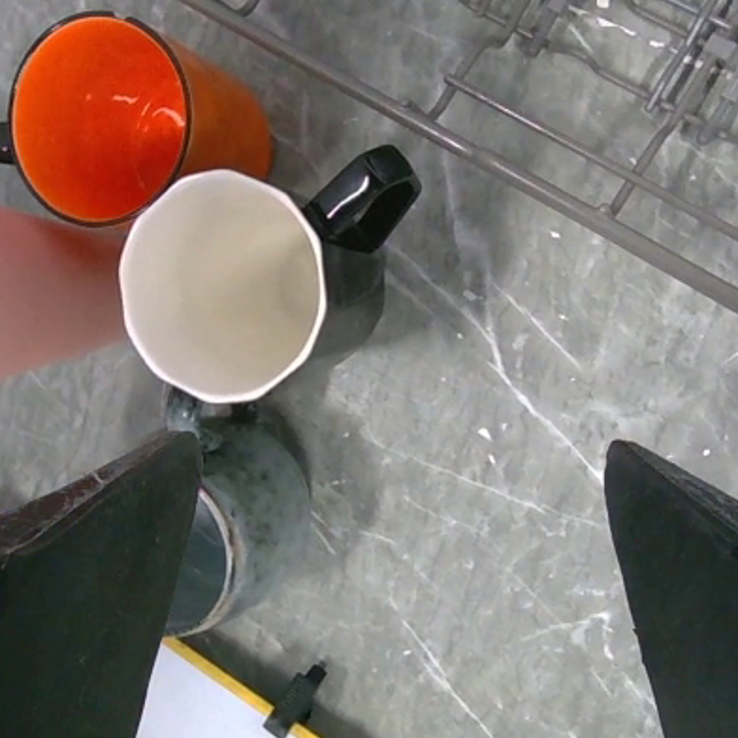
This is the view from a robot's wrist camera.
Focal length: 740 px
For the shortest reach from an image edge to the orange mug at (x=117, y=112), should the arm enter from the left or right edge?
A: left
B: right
A
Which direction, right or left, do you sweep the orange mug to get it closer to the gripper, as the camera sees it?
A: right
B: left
A
